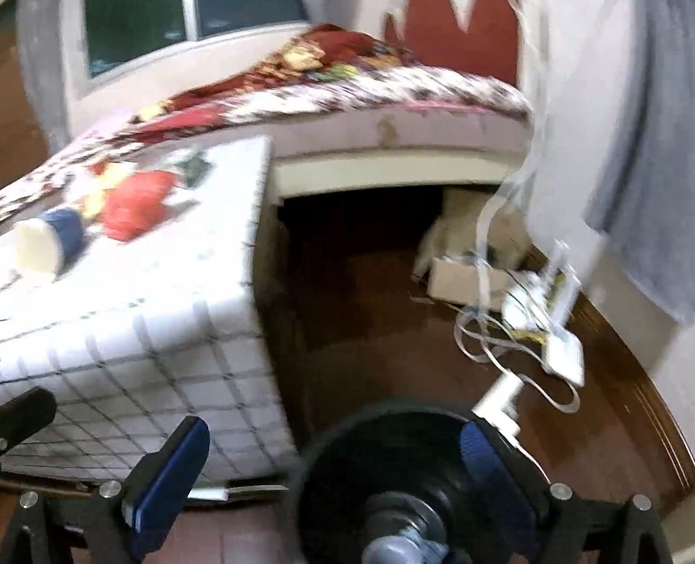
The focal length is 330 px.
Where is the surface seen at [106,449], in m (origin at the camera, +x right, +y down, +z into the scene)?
(-0.265, 0.174, 0.252)

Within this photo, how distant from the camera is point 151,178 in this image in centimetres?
26.2

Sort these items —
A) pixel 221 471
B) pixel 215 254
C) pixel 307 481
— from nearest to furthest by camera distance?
pixel 215 254 < pixel 307 481 < pixel 221 471

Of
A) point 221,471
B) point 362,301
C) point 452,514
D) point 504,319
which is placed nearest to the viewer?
point 221,471

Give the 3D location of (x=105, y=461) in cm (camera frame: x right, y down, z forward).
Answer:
(-29.0, 20.3, 26.8)

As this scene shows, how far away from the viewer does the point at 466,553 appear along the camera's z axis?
0.299m

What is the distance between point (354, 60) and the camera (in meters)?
1.210

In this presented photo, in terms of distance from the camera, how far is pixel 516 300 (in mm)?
763

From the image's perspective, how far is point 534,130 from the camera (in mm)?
764

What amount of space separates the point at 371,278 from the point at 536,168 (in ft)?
2.029

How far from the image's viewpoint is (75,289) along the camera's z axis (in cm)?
20.8

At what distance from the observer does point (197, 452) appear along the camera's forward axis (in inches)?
3.53

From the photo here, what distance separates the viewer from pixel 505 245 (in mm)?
890

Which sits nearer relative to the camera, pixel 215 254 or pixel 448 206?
pixel 215 254

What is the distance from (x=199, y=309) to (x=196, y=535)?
46.7 centimetres

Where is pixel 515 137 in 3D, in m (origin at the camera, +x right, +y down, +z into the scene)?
(0.466, -0.419, 0.771)

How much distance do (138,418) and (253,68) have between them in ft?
6.054

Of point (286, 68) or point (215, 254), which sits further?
point (286, 68)

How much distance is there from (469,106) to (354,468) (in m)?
0.838

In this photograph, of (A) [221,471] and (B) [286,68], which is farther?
(B) [286,68]

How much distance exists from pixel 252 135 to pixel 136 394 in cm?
60.9

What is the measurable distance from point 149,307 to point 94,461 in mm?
277

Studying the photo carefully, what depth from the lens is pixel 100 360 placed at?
18.0 cm
